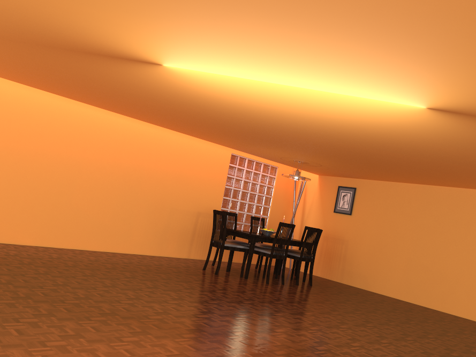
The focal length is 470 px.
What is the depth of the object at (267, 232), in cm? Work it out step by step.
Edges: (257, 230), (275, 232)
Physical span ≈ 25.3 cm
Apparent span = √((275 - 257)² + (232 - 230)²) = 18 px
Distance from the camera = focal length × physical span / apparent span = 470 × 25.3 / 18 = 660.6 cm
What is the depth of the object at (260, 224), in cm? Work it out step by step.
Edges: (261, 213), (258, 234)
Physical span ≈ 28.5 cm
Apparent span = √((261 - 258)² + (234 - 213)²) = 21 px
Distance from the camera = focal length × physical span / apparent span = 470 × 28.5 / 21 = 637.9 cm
